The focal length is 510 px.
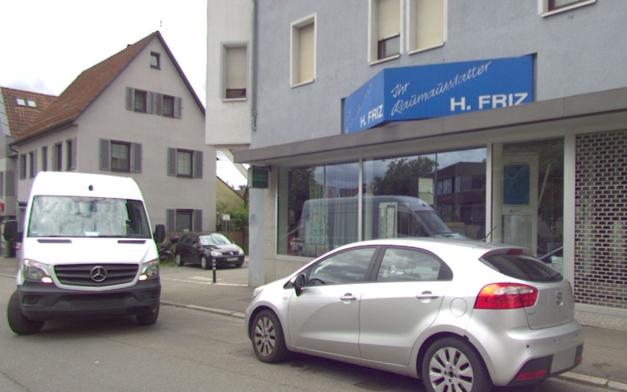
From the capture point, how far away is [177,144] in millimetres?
28299

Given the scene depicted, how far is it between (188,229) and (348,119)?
19.3 metres

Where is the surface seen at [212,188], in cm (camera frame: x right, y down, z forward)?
(-558, -41, 2953)

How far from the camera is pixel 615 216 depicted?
27.9 feet

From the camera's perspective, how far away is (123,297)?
7869 millimetres

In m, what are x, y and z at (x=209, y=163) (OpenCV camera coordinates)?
(-5.72, -1.73, 29.46)

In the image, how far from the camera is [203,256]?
22041mm

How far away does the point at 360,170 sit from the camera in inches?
448

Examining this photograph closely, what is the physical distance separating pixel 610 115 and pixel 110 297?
7640 millimetres

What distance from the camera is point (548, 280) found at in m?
4.15

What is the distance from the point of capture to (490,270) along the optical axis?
163 inches

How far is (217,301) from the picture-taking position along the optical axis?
37.8ft

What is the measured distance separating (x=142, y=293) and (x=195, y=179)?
21.4 meters

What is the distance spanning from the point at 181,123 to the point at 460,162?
61.5 ft

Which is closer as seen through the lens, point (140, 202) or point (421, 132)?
point (421, 132)

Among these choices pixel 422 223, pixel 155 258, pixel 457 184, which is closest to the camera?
pixel 155 258

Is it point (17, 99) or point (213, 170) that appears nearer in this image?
point (213, 170)

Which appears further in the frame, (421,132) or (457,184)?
(457,184)

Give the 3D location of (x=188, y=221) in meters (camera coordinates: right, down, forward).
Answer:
(-6.68, 1.38, 28.63)

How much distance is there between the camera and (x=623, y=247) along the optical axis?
25.4 ft

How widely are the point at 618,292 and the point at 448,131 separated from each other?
11.3 feet

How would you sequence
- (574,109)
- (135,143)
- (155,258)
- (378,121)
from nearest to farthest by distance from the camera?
(574,109) < (155,258) < (378,121) < (135,143)

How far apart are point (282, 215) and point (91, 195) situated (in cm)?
512
